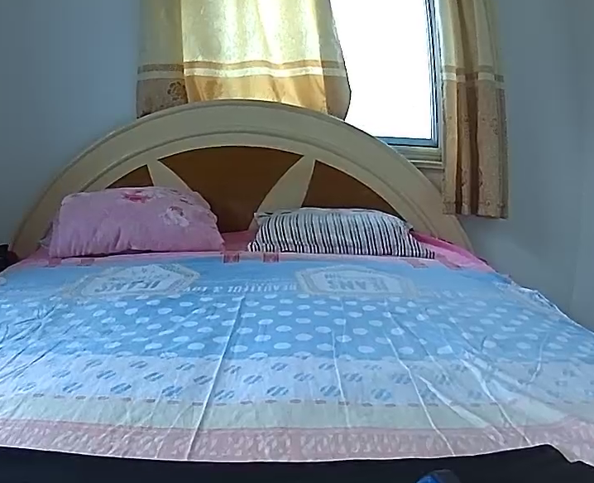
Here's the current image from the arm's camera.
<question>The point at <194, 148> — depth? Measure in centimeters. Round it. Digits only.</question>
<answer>199</answer>
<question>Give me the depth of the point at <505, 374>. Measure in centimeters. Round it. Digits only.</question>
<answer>75</answer>
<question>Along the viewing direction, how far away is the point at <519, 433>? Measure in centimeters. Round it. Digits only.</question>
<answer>57</answer>
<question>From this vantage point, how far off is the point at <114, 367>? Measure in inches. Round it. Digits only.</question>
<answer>29</answer>
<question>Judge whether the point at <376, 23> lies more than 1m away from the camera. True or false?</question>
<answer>true</answer>
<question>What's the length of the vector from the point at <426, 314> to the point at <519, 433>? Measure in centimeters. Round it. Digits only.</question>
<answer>50</answer>
